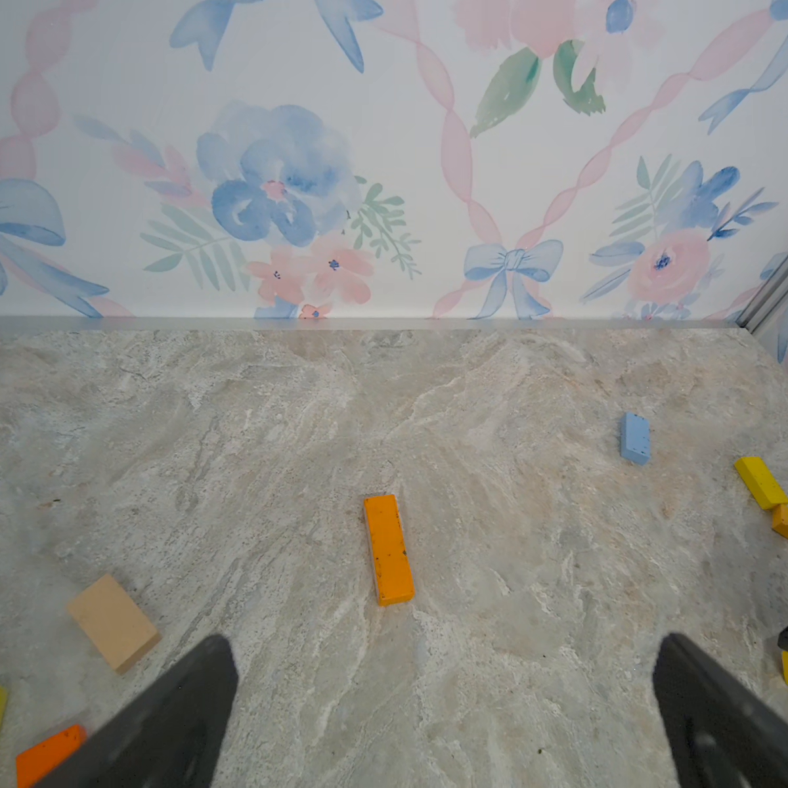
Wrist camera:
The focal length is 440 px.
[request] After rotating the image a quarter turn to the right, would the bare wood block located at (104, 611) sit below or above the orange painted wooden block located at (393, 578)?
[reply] above
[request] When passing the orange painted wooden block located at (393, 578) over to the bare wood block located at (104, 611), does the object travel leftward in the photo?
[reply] yes
